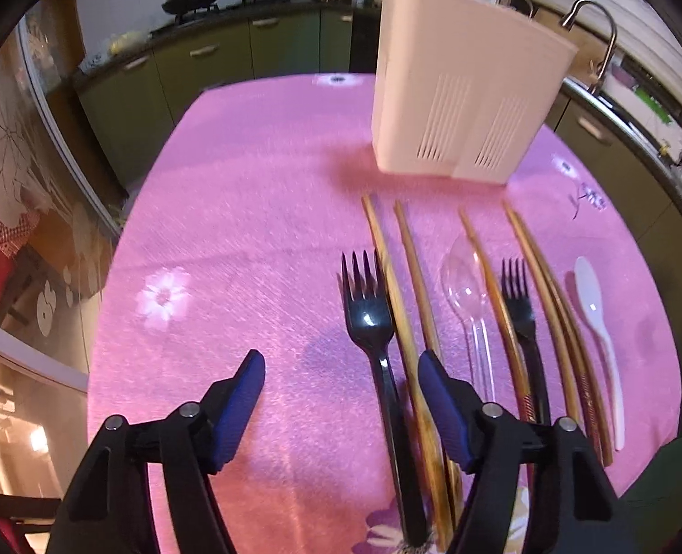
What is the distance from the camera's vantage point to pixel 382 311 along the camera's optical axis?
0.499 ft

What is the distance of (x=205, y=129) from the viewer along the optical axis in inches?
10.15

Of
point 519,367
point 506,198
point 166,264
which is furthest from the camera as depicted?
point 506,198

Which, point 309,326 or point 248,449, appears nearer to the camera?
point 248,449

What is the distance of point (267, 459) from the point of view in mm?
111

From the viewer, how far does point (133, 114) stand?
0.876 m

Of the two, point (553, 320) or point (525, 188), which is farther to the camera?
point (525, 188)

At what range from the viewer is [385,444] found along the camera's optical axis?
11.8cm

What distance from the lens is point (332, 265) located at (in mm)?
170

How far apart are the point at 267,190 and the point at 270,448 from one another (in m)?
0.175

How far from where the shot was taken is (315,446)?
11.7 centimetres

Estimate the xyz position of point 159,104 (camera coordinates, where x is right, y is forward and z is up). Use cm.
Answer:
(-86.5, 93.5, 83.5)

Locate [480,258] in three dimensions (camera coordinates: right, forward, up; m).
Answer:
(0.097, 0.178, 0.013)

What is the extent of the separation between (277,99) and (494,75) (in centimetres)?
26.1

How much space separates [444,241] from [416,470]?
0.144 metres

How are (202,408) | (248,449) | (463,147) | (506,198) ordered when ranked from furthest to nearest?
(506,198), (463,147), (248,449), (202,408)

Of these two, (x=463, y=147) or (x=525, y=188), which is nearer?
(x=463, y=147)

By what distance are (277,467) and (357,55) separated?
1488 mm

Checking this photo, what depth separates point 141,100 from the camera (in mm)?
849

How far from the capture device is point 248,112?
27.7cm

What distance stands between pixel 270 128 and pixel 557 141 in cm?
44.0

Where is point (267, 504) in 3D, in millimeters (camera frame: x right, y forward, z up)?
(-36, 98, -110)

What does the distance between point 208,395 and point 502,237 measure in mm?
215
